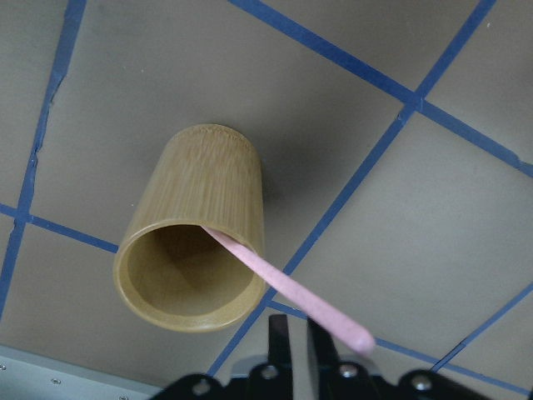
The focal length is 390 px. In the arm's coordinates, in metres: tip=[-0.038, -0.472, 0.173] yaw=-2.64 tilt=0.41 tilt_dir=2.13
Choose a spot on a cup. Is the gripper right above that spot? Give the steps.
Cup: at (178, 279)
Spot straight below the gripper: (276, 167)
Offset right in the image ≈ -0.070 m
Offset up in the image ≈ -0.039 m
Image right, in the arm's axes = (cos(yaw), sin(yaw)) = (cos(-2.64), sin(-2.64)) = (-0.877, -0.481)
Image up, in the arm's axes = (-sin(yaw), cos(yaw)) = (0.481, -0.877)
Move = offset right * image right + offset up * image up = -0.070 * (-0.877, -0.481) + (-0.039) * (0.481, -0.877) = (0.043, 0.068) m
Target = tip + move = (-0.038, -0.472) + (0.043, 0.068) = (0.005, -0.404) m
Distance to move = sqrt(0.043^2 + 0.068^2) = 0.080 m
Lined up (within 0.02 m)? 0.080 >= 0.02, so no
